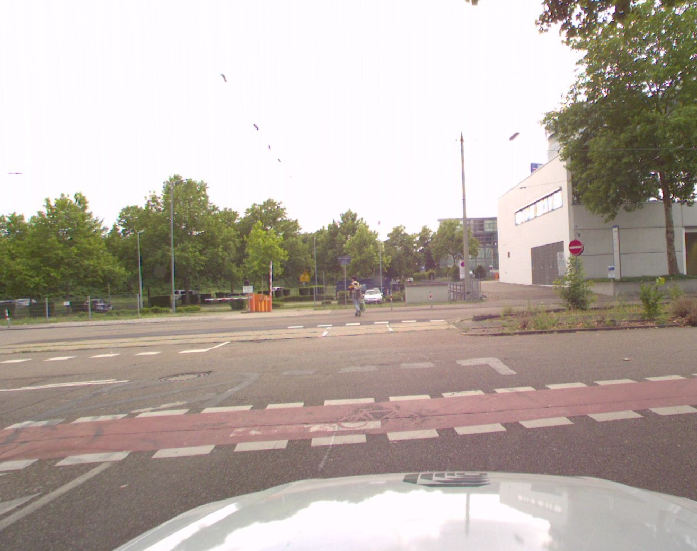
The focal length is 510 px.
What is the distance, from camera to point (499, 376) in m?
7.36

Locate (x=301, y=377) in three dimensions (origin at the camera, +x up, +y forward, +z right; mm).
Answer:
(-1602, 8388, -653)

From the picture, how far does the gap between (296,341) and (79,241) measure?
55.3m

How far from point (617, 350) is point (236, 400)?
6.85 metres

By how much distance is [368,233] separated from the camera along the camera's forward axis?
226 ft

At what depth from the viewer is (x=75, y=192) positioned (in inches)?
2572

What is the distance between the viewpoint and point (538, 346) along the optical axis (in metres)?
10.1

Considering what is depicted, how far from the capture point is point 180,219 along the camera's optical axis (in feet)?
242

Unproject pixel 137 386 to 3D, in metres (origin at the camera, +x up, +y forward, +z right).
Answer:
(-1.71, 8.74, -3.17)

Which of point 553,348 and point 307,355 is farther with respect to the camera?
point 307,355

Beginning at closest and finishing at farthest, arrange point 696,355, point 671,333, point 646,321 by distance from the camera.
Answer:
1. point 696,355
2. point 671,333
3. point 646,321

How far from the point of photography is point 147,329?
74.6 feet

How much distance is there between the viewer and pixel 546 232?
132 feet

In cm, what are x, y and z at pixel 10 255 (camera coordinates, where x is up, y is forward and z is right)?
(233, 6861, -3855)

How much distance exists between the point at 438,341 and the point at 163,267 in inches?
2431

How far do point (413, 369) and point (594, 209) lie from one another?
26863 millimetres

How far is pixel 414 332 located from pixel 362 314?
327 inches

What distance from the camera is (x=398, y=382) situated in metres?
7.47

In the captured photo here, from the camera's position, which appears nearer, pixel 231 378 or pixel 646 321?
pixel 231 378

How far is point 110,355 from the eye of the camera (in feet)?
45.2

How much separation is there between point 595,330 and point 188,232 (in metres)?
70.4

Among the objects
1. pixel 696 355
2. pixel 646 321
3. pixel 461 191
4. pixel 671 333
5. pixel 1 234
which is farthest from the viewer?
pixel 1 234

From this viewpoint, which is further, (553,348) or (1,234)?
(1,234)
